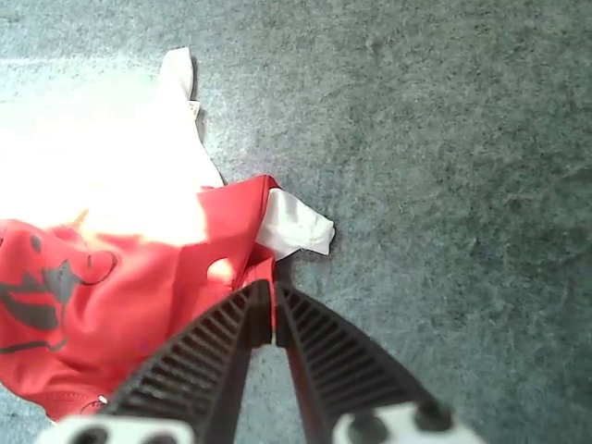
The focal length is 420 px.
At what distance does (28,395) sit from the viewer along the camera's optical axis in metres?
0.262

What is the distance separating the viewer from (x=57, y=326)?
0.243 meters

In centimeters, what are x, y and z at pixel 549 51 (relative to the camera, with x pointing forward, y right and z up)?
(26.8, 16.4, 11.0)

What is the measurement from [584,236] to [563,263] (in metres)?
0.019

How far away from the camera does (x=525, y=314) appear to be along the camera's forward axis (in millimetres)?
239

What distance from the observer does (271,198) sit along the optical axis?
26.0 cm

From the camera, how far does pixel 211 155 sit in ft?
1.031

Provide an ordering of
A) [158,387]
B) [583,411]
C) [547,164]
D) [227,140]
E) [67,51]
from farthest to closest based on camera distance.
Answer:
[67,51] → [227,140] → [547,164] → [583,411] → [158,387]

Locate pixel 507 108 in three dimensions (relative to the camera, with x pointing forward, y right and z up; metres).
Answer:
(0.267, 0.135, 0.072)

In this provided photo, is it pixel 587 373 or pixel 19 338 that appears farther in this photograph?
pixel 19 338

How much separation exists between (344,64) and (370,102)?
0.037 meters

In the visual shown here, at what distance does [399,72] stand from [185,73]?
0.167 m

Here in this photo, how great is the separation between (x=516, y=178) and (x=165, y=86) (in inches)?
10.55

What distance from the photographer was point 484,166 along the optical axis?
0.860ft

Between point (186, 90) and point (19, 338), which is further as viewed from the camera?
point (186, 90)

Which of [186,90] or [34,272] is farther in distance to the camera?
[186,90]

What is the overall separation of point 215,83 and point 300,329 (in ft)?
0.878

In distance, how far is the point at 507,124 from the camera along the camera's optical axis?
10.41 inches

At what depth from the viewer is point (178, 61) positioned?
1.118 feet

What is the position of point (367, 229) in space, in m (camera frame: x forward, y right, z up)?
(0.272, 0.048, -0.005)

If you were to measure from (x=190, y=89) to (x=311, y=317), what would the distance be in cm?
27.1

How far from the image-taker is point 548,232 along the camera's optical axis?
245 millimetres

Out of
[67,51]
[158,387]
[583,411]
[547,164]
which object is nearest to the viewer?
[158,387]
